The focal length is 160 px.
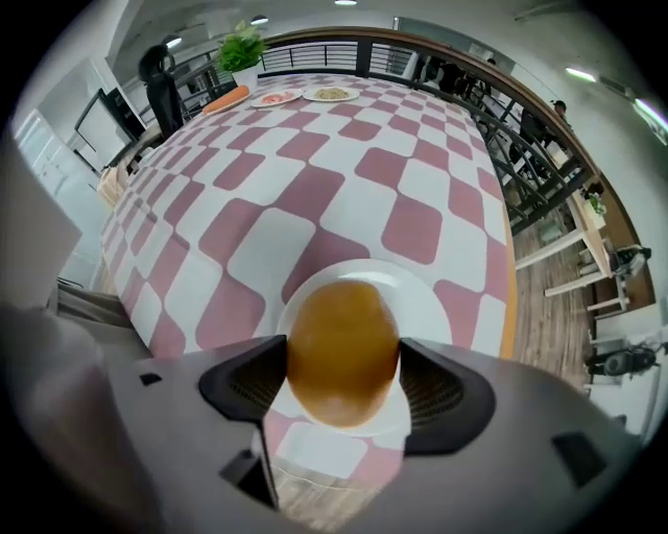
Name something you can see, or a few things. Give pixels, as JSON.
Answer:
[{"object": "white plate", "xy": [415, 310]}, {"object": "round golden-brown food", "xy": [341, 349]}]

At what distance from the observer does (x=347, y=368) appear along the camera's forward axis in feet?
0.19
